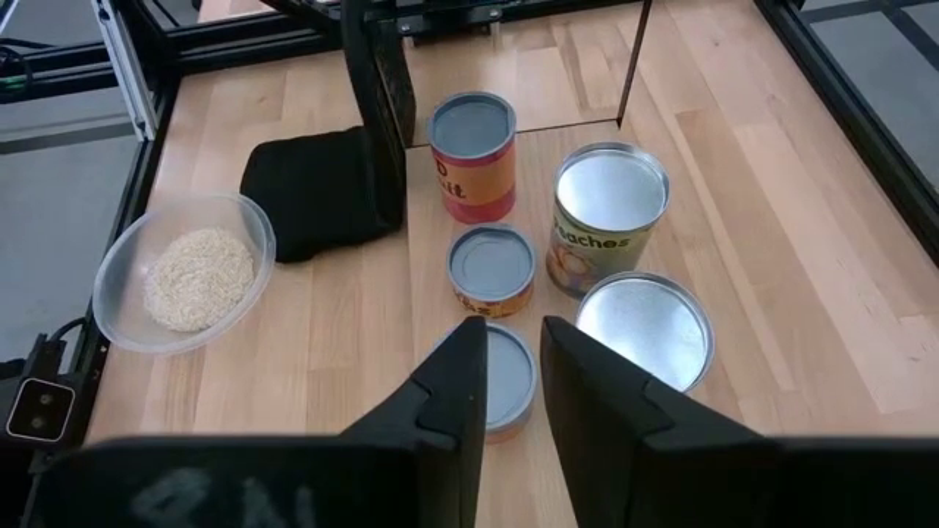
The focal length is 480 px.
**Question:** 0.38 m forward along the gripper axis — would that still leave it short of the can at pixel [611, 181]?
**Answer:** No.

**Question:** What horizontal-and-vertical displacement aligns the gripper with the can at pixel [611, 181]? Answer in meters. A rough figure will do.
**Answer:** 0.08 m right and 0.00 m up, roughly.

